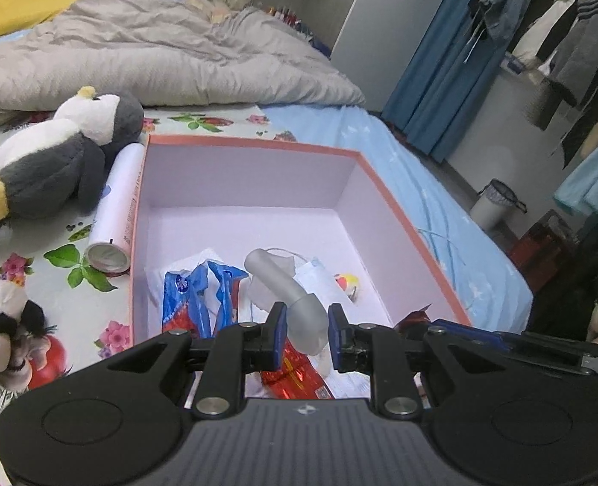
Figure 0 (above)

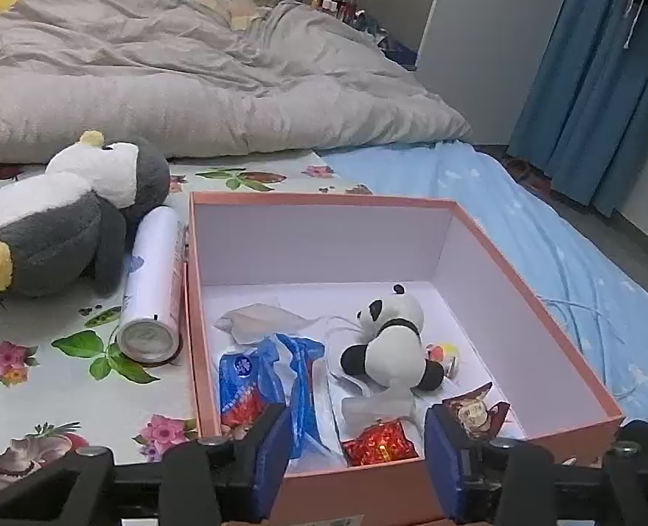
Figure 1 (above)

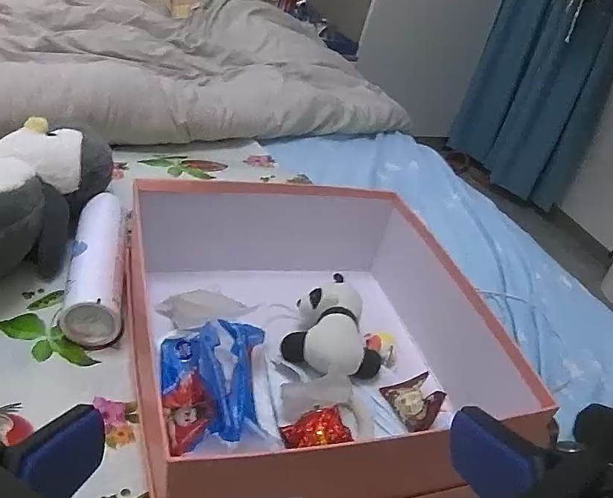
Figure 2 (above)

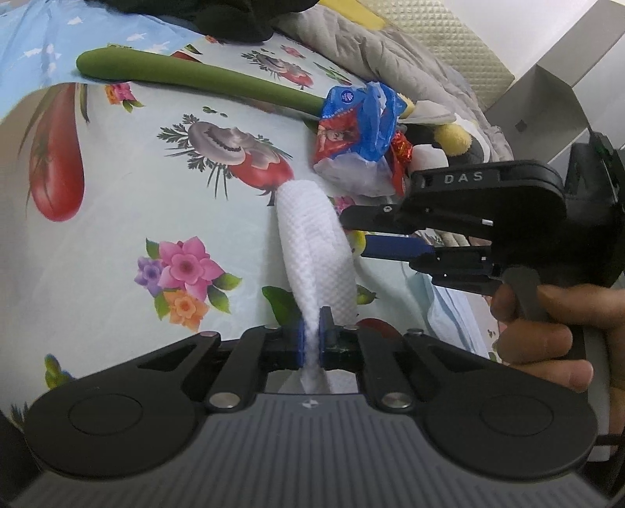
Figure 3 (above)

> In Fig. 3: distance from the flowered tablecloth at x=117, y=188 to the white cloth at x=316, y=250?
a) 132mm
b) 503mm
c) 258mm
a
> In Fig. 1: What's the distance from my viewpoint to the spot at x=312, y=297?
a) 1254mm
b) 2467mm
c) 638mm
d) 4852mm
c
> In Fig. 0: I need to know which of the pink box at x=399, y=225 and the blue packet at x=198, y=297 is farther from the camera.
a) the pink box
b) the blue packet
a
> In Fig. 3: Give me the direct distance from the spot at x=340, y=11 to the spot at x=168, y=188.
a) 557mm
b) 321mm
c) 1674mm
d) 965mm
c
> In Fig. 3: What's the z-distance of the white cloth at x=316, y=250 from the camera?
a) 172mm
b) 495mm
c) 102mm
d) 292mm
a
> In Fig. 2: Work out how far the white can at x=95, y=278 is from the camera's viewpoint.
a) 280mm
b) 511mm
b
